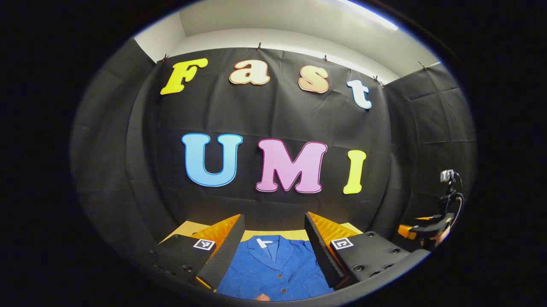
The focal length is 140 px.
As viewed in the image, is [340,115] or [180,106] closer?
[180,106]

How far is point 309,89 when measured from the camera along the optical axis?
72.0 centimetres

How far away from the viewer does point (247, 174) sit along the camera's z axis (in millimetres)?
693

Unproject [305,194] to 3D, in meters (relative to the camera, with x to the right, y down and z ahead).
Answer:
(0.186, 0.246, 0.724)

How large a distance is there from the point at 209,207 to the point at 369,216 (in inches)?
46.08

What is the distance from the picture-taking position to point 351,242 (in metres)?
0.063

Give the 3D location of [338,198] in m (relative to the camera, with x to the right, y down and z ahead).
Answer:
(0.413, 0.304, 0.746)

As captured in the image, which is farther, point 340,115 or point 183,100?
point 340,115

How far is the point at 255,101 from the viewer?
0.683 metres

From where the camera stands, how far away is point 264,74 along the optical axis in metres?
0.681

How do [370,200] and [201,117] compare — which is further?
[370,200]

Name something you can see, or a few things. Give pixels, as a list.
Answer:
- shirt (274,268)

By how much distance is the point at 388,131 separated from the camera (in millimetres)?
785

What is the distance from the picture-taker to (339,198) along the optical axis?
0.747 meters

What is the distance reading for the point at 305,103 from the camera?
2.356ft

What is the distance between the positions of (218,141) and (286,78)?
58.5cm

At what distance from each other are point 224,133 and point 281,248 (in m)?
0.752
